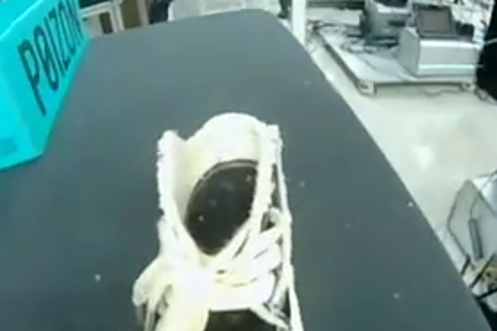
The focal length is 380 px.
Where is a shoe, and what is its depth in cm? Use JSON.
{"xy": [220, 297], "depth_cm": 19.2}
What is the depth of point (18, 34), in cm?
34.1
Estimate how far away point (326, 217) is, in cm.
31.4
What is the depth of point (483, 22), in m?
1.92
